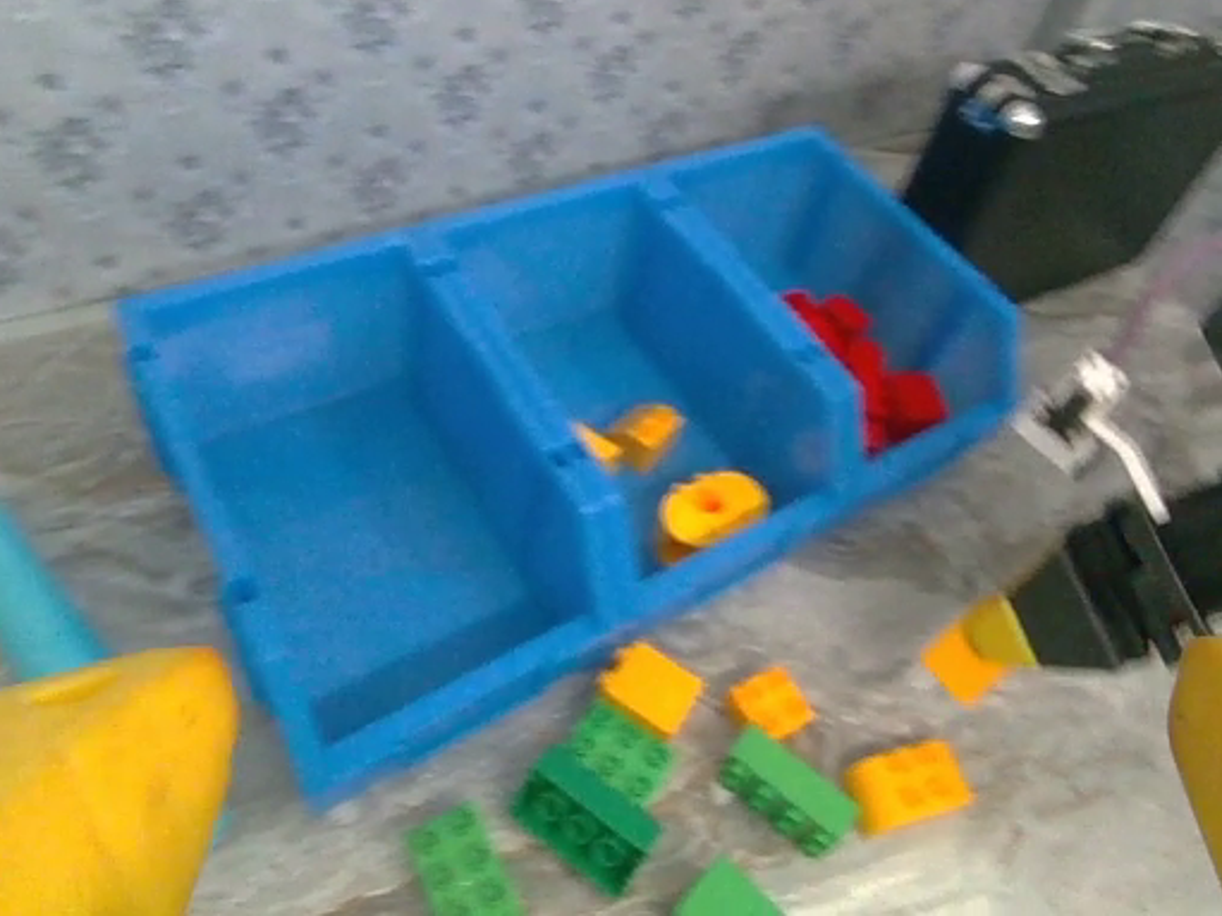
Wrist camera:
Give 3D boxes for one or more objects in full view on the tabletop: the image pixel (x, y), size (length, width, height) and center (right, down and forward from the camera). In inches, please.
1. green toy block: [601, 833]; [2.4, 1.1, 1.5]; [-0.5, 6.4, 17.5] in
2. green toy block: [766, 776]; [2.5, 1.0, 1.3]; [3.2, 6.4, 18.3] in

